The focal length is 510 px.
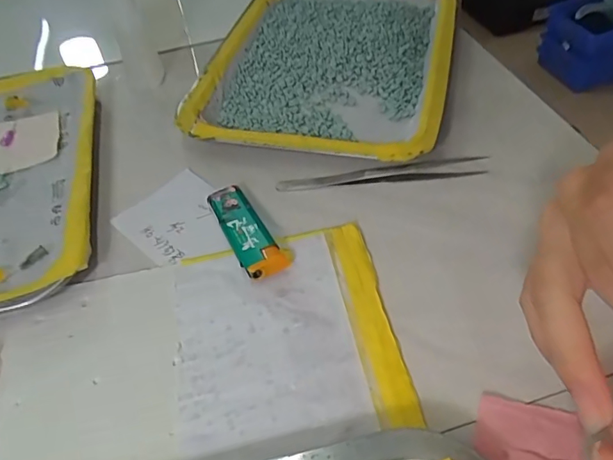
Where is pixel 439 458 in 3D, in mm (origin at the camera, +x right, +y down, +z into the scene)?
(52, 89, 196)

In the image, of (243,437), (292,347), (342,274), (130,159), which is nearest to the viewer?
(243,437)

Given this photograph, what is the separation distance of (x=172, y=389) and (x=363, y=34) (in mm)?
343

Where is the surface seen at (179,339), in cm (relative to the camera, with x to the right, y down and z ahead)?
(-6.6, 5.6, 26.2)

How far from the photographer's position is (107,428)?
23.4 centimetres

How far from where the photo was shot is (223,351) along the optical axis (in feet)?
0.833

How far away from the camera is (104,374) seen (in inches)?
9.94

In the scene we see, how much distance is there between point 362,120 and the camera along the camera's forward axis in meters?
0.376

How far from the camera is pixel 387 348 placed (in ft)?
0.815

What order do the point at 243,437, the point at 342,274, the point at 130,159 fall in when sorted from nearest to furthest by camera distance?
the point at 243,437 < the point at 342,274 < the point at 130,159

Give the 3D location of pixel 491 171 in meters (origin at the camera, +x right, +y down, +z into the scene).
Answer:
(0.120, -0.038, 0.327)

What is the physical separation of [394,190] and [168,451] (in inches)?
7.83

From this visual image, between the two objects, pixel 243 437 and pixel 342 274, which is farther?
pixel 342 274

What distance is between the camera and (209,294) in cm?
27.5

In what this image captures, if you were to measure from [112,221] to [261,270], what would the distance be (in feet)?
0.389

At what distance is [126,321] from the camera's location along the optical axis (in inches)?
10.67

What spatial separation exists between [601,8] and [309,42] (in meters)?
1.822

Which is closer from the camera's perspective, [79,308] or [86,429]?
[86,429]

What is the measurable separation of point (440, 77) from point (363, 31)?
109mm

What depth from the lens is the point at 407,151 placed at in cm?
32.1

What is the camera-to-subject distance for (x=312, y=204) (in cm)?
32.9

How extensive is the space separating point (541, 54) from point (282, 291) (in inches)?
78.20
